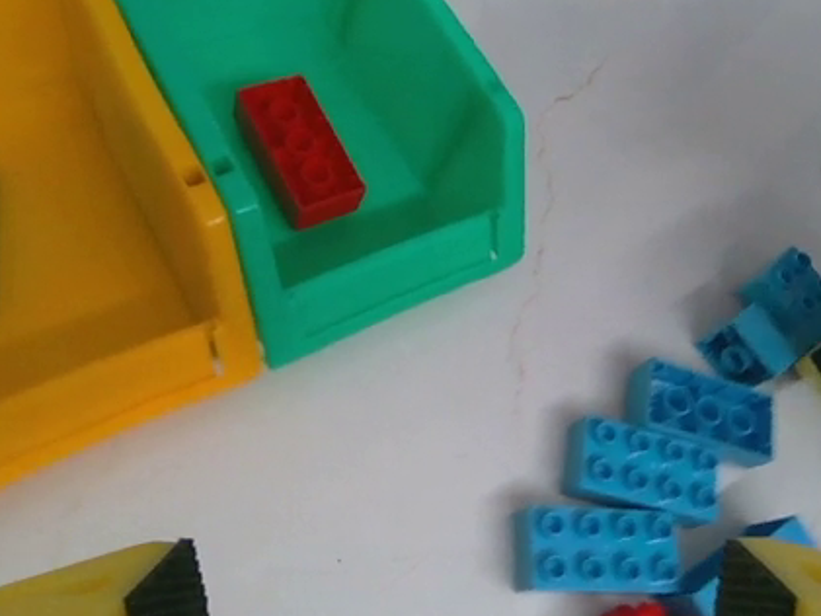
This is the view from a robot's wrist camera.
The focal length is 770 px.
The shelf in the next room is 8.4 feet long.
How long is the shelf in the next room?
The shelf in the next room is 8.4 feet long.
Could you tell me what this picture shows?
A yellow bin and a green bin sit side by side on a pale surface, with a red toy brick inside the green one and several blue bricks scattered at the right, while two gripper tips show at the bottom.
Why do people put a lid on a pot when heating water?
A lid keeps the heat in, so the water boils sooner.
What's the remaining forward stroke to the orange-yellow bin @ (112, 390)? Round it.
about 0.14 meters
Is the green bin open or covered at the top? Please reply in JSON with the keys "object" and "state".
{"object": "green bin", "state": "open"}
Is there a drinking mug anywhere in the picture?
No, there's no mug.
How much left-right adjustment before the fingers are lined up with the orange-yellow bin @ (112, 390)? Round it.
left 0.11 meters
